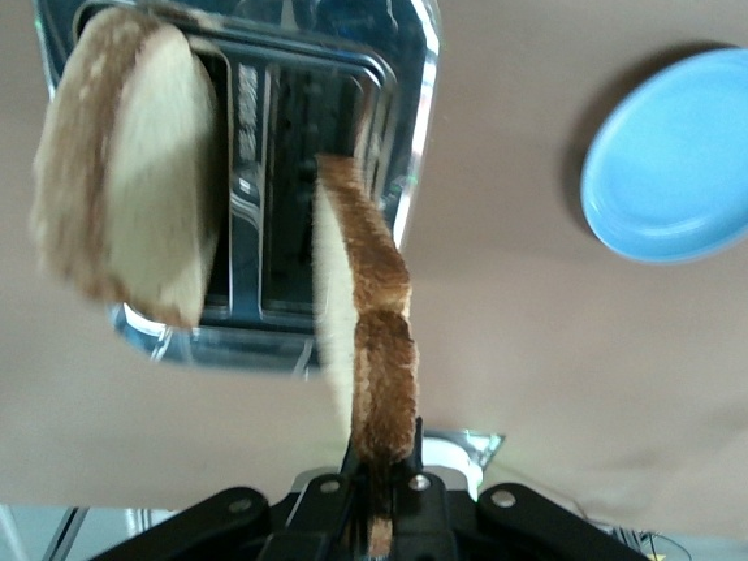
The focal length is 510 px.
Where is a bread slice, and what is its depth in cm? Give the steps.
Position in the image: (132, 186)
Edges: (103, 300), (166, 23)
Size in pixels = sqrt((166 - 103)**2 + (300 - 23)**2) = 284 px
Physical size ~ 9.7 cm
Depth = focal length * physical size / size in pixels = 510 * 9.7 / 284 = 17.4 cm
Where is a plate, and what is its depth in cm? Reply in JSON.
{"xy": [707, 150], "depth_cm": 43.5}
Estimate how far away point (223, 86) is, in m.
0.204
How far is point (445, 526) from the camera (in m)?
0.095
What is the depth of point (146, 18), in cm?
16.9
